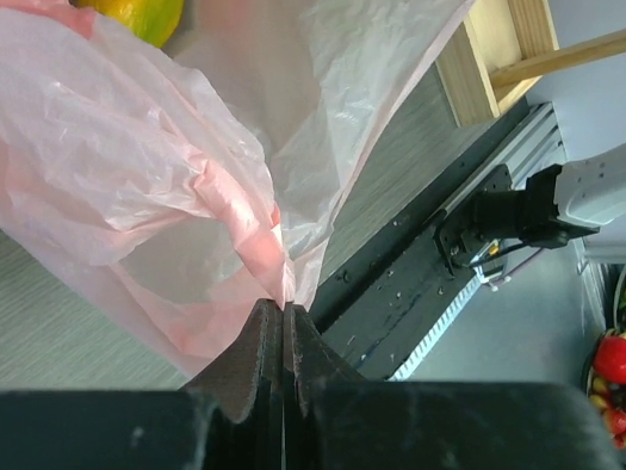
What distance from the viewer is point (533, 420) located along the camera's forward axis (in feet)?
0.11

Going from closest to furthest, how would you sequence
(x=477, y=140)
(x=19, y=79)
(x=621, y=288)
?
(x=19, y=79)
(x=477, y=140)
(x=621, y=288)

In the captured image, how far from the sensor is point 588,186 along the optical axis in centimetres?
51.0

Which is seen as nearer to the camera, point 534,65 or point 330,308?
point 330,308

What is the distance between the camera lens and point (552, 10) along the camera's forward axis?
2.440ft

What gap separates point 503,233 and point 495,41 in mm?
291

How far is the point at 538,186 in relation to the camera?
0.56 meters

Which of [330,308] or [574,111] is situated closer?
[330,308]

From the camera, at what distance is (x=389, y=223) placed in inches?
21.96

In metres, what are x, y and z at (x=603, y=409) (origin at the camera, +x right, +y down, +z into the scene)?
(0.507, 0.305, 0.823)

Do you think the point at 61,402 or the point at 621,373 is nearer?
the point at 61,402

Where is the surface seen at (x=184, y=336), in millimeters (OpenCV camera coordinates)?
(-47, 37, 167)

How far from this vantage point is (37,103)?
14.8cm

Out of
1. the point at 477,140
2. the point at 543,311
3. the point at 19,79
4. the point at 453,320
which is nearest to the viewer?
the point at 19,79

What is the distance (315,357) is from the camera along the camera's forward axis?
0.10 metres

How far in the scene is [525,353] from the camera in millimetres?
729

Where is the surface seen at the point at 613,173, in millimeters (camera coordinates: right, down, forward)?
(307, -62, 491)

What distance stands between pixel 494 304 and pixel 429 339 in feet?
0.51

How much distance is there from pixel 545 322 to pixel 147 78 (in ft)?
2.56

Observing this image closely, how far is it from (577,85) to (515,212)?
1.143 ft

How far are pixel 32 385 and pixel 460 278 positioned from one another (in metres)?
0.50

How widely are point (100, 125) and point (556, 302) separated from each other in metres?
0.83

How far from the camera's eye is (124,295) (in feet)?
0.56
